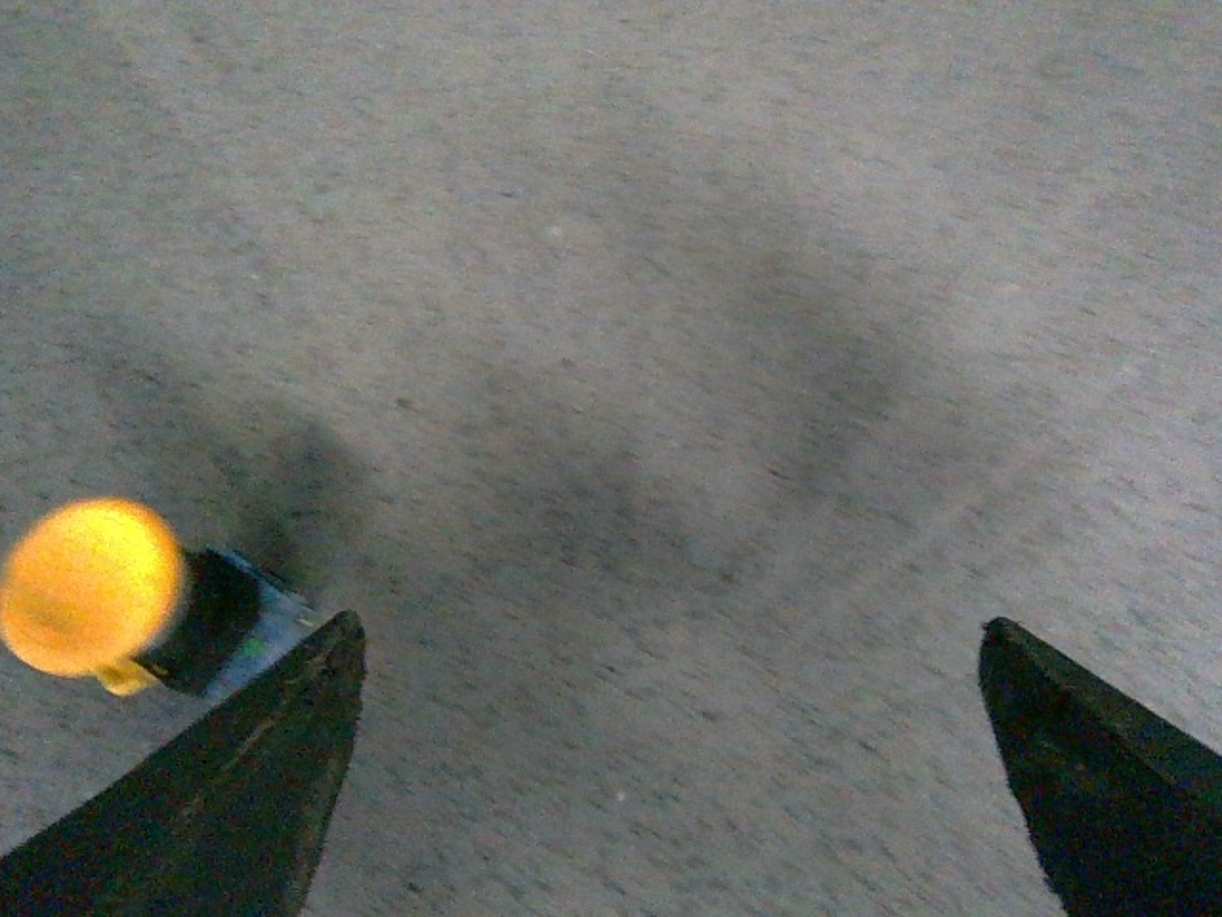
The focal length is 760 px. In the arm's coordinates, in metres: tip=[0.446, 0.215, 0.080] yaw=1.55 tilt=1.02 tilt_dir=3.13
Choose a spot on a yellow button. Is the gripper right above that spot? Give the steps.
Yellow button: at (90, 583)
Where the gripper would land: (643, 758)
Error right in the picture ≈ -0.121 m
Error up in the picture ≈ 0.026 m
Picture right, in the arm's axes = (cos(yaw), sin(yaw)) = (cos(1.55), sin(1.55)) = (0.021, 1.000)
Picture up, in the arm's axes = (-sin(yaw), cos(yaw)) = (-1.000, 0.021)
Move = error right · picture right + error up · picture up = -0.121 · (0.021, 1.000) + 0.026 · (-1.000, 0.021) = (-0.029, -0.120) m
Target = tip + move = (0.446, 0.215) + (-0.029, -0.120) = (0.417, 0.095) m
Distance to move = √((-0.029)² + (-0.120)²) = 0.123 m
Lined up (within 0.02 m)? 0.123 ≥ 0.02, so no
